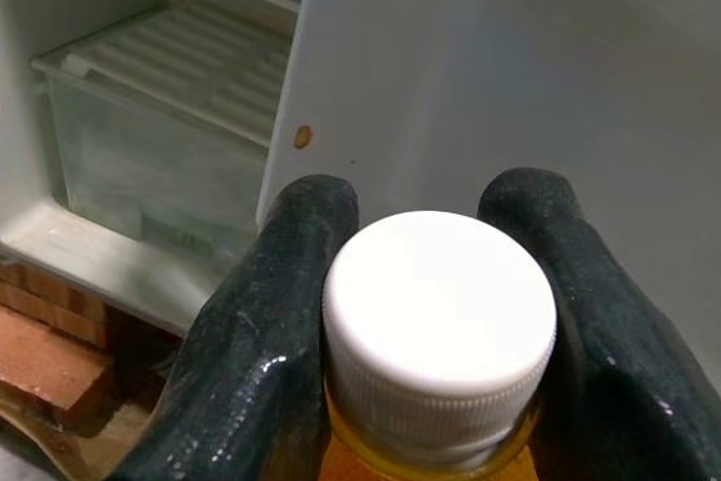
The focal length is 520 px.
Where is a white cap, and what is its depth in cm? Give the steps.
Position in the image: (440, 308)
Endpoints: (375, 444), (484, 224)
Size in pixels = √((484 − 375)² + (444 − 224)²) = 246 px
Actual size ≈ 3.1 cm
Distance = focal length × actual size / size in pixels = 520 × 3.1 / 246 = 6.6 cm
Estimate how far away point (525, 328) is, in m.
0.059
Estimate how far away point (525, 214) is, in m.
0.079
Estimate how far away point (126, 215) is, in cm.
70.1
